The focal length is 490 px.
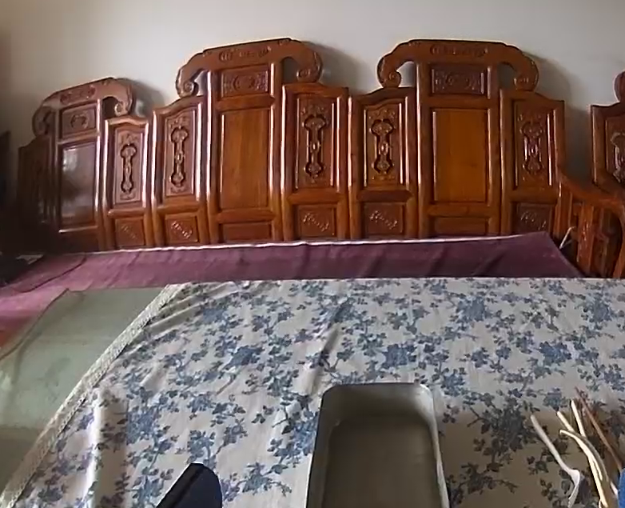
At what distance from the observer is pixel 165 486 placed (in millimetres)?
476

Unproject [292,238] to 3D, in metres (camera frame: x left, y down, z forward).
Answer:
(0.066, -0.053, 1.633)

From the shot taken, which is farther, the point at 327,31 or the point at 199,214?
the point at 199,214

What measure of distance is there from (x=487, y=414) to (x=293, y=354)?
0.30m

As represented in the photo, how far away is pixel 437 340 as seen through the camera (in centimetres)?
71.1

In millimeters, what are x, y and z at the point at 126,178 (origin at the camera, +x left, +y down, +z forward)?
(697, -291, 1730)

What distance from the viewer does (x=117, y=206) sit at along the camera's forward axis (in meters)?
1.74

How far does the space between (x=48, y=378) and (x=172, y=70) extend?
1.29 metres

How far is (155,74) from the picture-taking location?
169.4 centimetres

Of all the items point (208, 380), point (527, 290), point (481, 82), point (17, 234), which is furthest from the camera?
point (17, 234)

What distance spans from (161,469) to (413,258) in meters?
1.00

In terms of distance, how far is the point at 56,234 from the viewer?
1.81 meters

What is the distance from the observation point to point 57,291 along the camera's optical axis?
1.40 metres

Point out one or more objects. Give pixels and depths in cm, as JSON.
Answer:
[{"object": "rectangular metal tin", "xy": [377, 475], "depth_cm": 46.2}]

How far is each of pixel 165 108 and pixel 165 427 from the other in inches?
54.12

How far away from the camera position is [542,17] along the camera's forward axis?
1390 mm

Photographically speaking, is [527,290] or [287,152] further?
[287,152]

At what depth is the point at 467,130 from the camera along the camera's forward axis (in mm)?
1488
